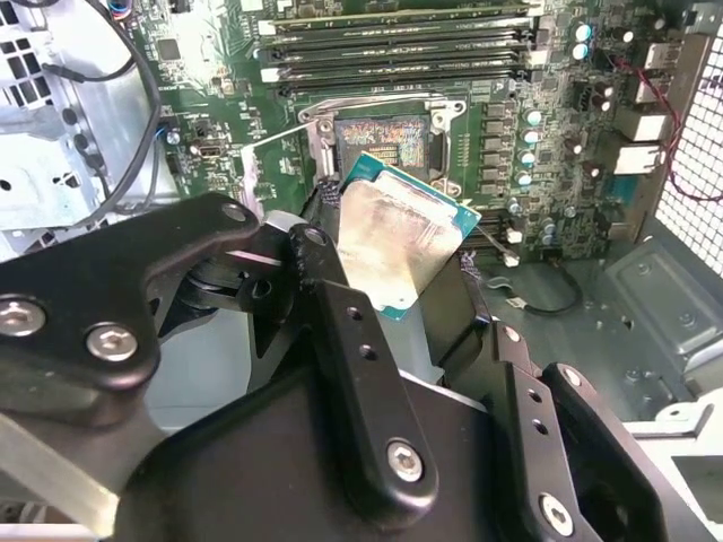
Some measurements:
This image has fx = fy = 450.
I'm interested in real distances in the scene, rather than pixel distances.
distance from the spot at (689,78) to the spot at (310,321) is roughly 26cm
Comparing the spot at (689,78) and the spot at (485,329), the more distant object is the spot at (689,78).
Depth-wise, the spot at (480,127) exceeds the spot at (435,303) by 13cm.
Of the spot at (379,414) and the spot at (592,346), the camera is farther from the spot at (592,346).
Measured from the camera, the spot at (310,321) is 9cm away.
